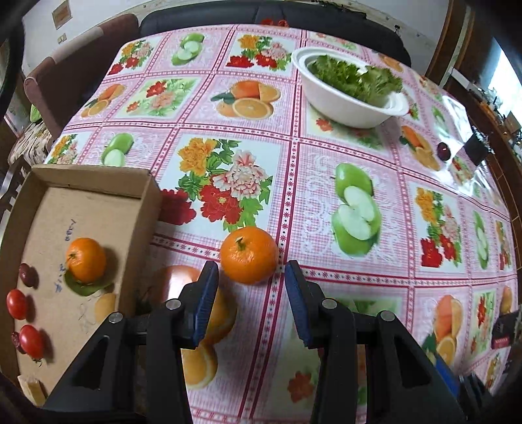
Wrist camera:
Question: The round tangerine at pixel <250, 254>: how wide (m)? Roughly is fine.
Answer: approximately 0.03 m

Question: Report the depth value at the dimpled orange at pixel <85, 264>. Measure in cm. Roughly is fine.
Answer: approximately 10 cm

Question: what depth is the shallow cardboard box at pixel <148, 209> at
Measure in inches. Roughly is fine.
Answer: approximately 5 in

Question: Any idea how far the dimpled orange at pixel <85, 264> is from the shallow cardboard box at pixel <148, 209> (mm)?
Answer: approximately 62 mm

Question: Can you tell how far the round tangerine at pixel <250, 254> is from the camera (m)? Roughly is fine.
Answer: approximately 0.11 m

